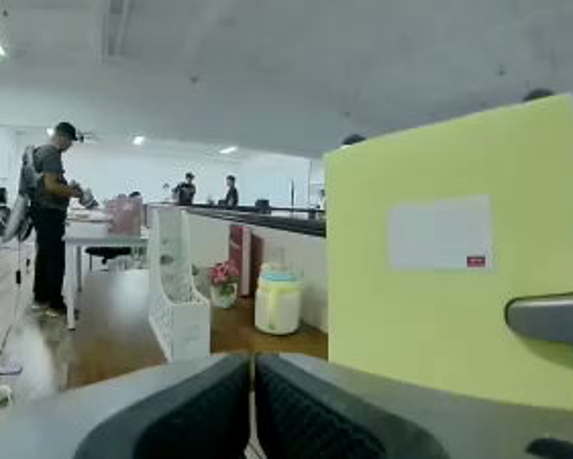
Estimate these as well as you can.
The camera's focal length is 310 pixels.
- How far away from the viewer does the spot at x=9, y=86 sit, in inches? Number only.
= 135.7
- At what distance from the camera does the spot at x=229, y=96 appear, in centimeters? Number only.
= 522.0
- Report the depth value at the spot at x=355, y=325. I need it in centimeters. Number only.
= 33.9
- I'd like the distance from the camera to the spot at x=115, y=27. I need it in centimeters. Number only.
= 333.2
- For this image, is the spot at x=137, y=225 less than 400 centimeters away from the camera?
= yes
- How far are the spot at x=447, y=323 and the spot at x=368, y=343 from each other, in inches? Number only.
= 3.6
